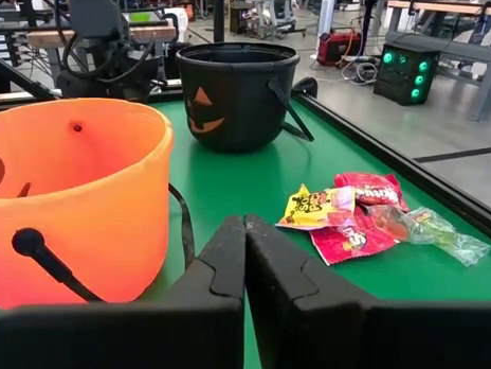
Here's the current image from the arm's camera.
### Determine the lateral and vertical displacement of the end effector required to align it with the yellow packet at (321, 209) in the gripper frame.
Right by 10.7cm and down by 9.8cm

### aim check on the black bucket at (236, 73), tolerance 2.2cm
No

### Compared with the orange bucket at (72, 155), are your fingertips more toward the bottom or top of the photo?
Bottom

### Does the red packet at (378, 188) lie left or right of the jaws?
Right

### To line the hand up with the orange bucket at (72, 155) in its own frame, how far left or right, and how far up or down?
Left by 14.3cm and down by 4.3cm

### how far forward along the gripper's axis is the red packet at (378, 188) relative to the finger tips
27.2cm

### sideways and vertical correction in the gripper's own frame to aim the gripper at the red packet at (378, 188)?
Right by 19.0cm and down by 9.5cm

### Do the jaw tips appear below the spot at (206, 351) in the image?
No

